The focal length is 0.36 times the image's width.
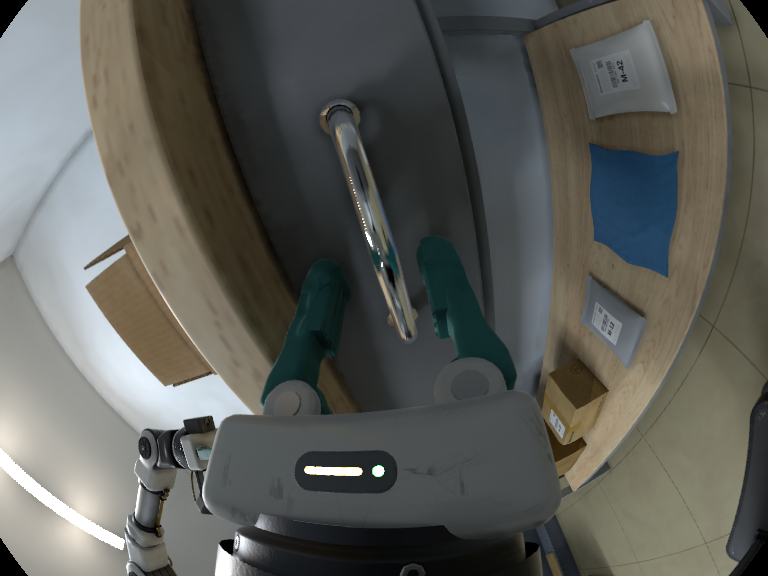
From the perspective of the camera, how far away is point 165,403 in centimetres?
101.2

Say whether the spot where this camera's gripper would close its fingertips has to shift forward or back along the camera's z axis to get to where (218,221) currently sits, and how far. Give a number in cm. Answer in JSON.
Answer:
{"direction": "back", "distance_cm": 2.0}

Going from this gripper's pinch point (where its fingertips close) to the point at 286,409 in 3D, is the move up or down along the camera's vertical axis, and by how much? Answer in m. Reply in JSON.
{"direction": "down", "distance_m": 0.042}

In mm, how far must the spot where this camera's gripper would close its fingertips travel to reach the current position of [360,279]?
46

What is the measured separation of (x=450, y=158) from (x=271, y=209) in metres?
0.10

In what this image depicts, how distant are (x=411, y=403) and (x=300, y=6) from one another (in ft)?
0.98

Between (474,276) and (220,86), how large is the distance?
19.2 centimetres

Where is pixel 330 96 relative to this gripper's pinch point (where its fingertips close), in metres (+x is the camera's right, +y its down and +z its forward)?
(-0.026, -0.088, -0.008)

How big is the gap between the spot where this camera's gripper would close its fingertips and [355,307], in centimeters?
6.0

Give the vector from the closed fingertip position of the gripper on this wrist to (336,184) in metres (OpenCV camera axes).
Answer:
(-0.024, -0.047, 0.015)

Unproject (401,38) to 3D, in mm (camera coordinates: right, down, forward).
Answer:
(9, -129, 102)

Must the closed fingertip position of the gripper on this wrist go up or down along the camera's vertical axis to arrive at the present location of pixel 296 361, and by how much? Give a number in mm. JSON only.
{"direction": "down", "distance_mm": 32}

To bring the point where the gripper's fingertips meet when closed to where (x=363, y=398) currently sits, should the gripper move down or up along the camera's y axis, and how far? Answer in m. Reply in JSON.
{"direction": "down", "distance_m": 0.102}

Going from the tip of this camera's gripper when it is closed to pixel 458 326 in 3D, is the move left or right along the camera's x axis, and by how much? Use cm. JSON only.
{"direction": "right", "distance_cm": 2.3}

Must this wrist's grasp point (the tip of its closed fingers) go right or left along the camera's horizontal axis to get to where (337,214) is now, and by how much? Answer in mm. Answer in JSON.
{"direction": "left", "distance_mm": 24}

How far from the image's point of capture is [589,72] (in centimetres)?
32.7

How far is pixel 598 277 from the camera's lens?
598 mm

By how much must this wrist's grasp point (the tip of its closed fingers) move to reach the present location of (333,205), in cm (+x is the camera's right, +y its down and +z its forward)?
(-2.6, -3.6, 2.0)

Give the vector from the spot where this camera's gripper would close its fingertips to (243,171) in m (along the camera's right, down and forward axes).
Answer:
(-0.075, -0.055, 0.004)

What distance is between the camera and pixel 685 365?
1.487 ft
